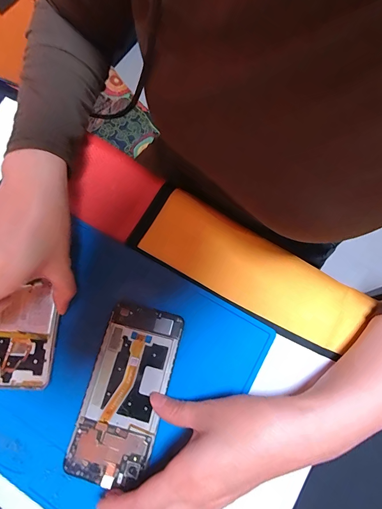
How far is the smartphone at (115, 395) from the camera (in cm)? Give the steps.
Edges: (154, 309), (97, 484)
Real span across the view: about 16.9 cm
Span in the image = sqrt((154 - 97)^2 + (484 - 309)^2) = 184 px
Focal length: about 300 px
Distance from the camera = focal length * real span / span in the image = 300 * 16.9 / 184 = 27.6 cm
